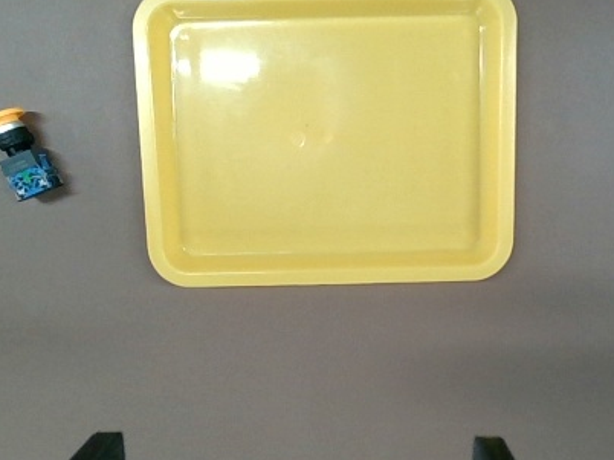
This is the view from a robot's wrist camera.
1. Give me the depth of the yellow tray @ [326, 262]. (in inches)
About 22.1 in from the camera.
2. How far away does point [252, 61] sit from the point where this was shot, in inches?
It's about 21.6 in away.
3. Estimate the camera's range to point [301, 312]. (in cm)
It's 57.9 cm away.
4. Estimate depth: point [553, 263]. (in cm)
Its depth is about 55.7 cm.
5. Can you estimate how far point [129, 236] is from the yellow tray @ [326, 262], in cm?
That's roughly 19.2 cm.
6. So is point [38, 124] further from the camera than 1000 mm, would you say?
Nope
